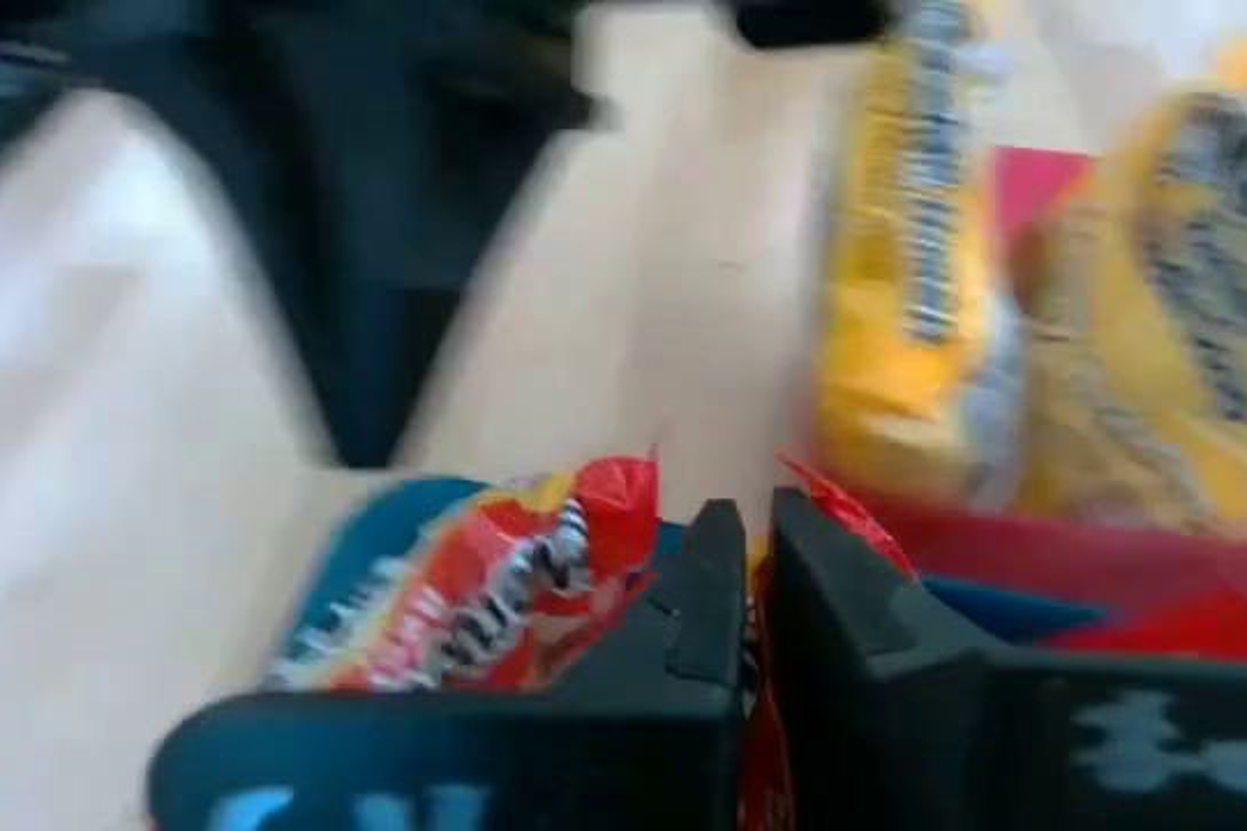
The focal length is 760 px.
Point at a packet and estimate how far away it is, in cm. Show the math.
Position in the image: (922, 342)
Opposite edges: (825, 252), (994, 252)
Size in pixels = 994 - 825 = 169 px
Actual size ≈ 3.0 cm
Distance from the camera = focal length × actual size / size in pixels = 760 × 3.0 / 169 = 13.5 cm
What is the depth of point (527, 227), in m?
0.287
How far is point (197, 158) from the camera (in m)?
0.121
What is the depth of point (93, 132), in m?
0.324
